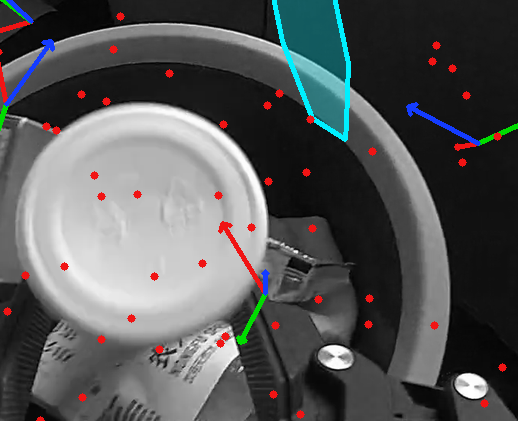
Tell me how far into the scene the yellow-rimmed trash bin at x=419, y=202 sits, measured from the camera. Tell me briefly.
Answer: 16.9 cm.
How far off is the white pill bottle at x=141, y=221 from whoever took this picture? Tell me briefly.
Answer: Maybe 8.8 cm.
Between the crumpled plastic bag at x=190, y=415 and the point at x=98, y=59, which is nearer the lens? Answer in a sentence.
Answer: That's the crumpled plastic bag at x=190, y=415.
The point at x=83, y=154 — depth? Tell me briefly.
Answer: 8.4 cm.
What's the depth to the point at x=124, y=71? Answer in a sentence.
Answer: That's 21.0 cm.
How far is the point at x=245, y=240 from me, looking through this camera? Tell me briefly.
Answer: 9.2 cm.
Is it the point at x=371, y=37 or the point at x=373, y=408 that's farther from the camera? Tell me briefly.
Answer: Farther: the point at x=371, y=37
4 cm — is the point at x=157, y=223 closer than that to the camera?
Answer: no
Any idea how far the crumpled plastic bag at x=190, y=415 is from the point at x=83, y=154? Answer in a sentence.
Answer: The distance is about 10.3 cm.
